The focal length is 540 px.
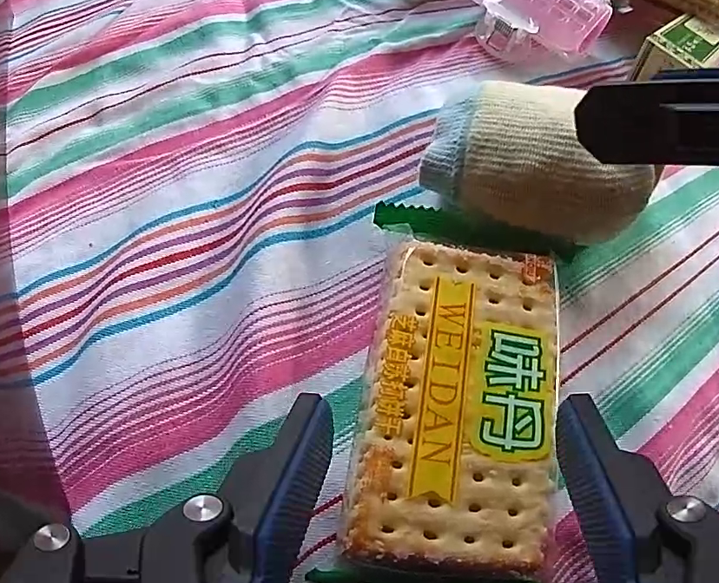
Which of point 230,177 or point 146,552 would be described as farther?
point 230,177

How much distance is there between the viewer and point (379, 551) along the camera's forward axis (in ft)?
0.35

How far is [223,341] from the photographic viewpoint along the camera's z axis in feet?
0.48

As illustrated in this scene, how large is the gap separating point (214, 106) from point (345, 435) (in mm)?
133

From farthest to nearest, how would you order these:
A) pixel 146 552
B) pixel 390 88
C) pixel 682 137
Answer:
pixel 390 88
pixel 682 137
pixel 146 552

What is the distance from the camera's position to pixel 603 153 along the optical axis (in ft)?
0.35

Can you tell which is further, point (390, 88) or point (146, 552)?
point (390, 88)

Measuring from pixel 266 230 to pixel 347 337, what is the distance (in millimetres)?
43

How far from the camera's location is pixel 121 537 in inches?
3.14

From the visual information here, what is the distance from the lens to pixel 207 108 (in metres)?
0.19

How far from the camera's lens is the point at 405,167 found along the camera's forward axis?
18.2cm

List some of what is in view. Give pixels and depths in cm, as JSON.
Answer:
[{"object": "striped tablecloth", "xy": [150, 144], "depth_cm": 18.1}, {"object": "flat cracker packet", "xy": [463, 413], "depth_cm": 12.1}]

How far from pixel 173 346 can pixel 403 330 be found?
6.5cm

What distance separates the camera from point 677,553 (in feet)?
0.21

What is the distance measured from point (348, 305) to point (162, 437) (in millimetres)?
65

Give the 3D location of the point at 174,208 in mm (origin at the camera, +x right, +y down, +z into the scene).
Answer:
(-62, -26, 168)

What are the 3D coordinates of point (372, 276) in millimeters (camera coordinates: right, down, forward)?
(4, -4, 160)

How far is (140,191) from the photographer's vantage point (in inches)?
6.74
